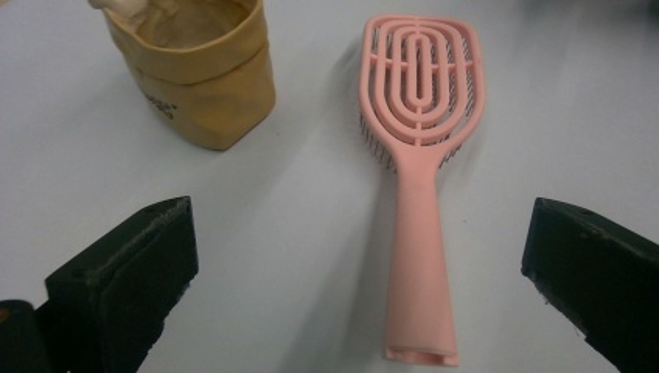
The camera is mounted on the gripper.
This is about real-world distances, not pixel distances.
how far between pixel (274, 317) and pixel (533, 59)
roughly 27.1 cm
For this image, determine the depth of pixel (333, 163).
roughly 21.1 cm
How far is pixel (331, 94) from where the picture was taken?
roughly 23.6 cm
Calculate the distance from pixel (578, 131) to pixel (44, 221).
roughly 34.1 cm
